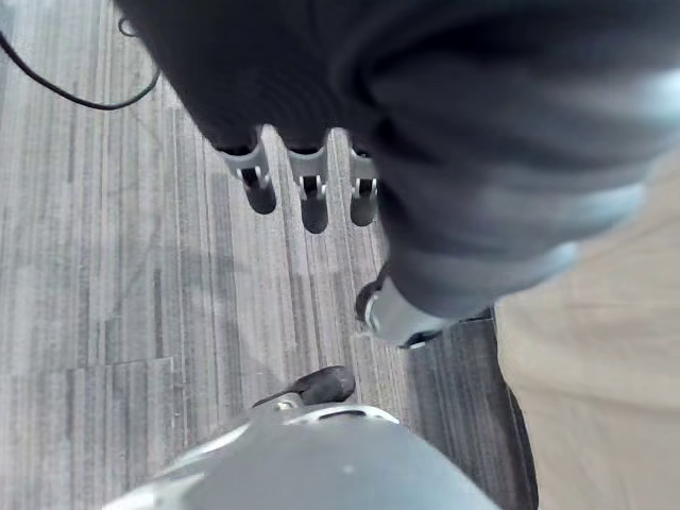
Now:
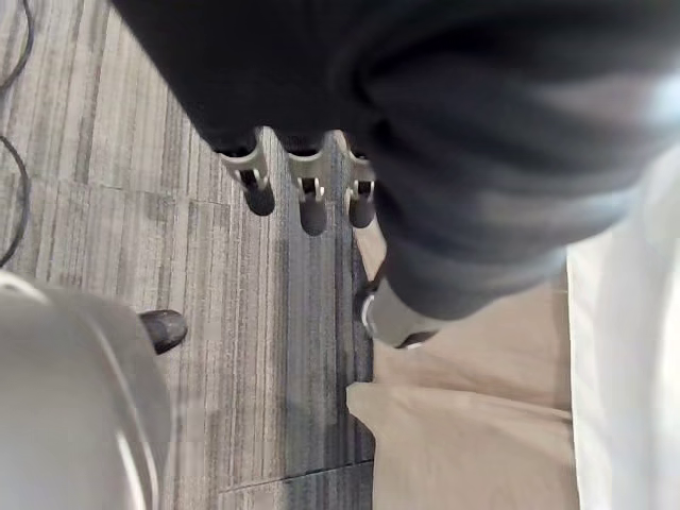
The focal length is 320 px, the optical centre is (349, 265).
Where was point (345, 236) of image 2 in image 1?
hidden
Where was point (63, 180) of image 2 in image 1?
hidden
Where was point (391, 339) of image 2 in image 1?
on the gripper
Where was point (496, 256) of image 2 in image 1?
on the gripper
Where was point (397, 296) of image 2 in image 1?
on the gripper
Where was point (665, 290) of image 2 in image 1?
out of view
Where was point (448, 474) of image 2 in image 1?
hidden
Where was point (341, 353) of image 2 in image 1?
hidden
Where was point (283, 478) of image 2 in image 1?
hidden
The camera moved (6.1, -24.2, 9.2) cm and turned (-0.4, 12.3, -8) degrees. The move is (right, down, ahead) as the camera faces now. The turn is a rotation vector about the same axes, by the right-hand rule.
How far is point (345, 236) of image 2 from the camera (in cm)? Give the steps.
Same point in image 1: hidden, so can't triangulate
Depth by eye ≈ 64.5 cm
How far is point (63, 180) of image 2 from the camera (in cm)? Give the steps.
Same point in image 1: hidden, so can't triangulate
Depth by eye ≈ 45.6 cm
